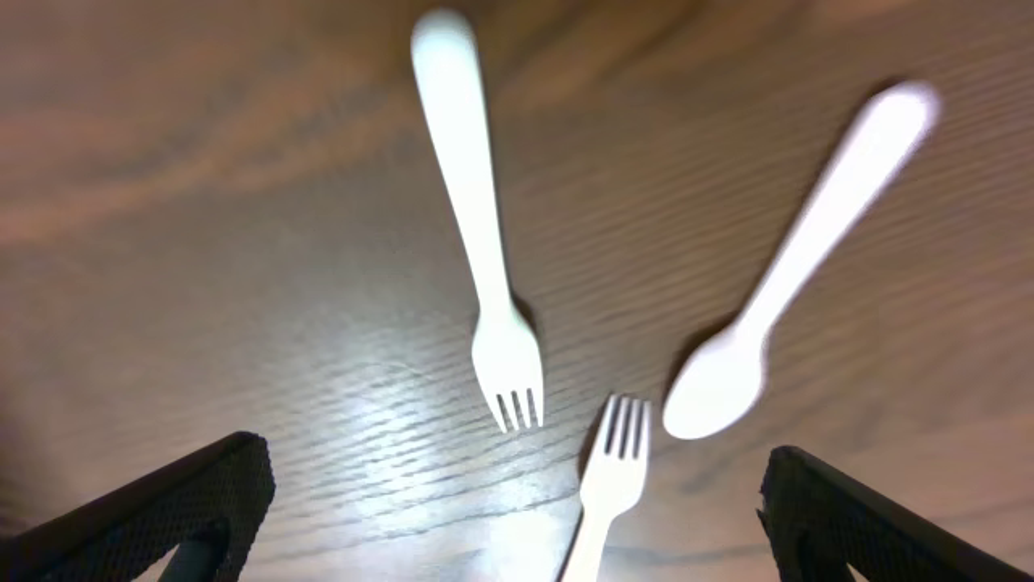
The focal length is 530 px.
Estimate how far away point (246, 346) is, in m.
0.212
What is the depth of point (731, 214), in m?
0.205
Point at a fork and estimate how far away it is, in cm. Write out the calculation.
Pixel: (616, 469)
Opposite edges: (582, 485), (637, 499)
Apparent span = √((637 − 582)² + (499 − 485)²) = 57 px
Real span ≈ 2.5 cm
Depth = focal length × real span / apparent span = 530 × 2.5 / 57 = 23.2 cm
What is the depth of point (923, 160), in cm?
20.2
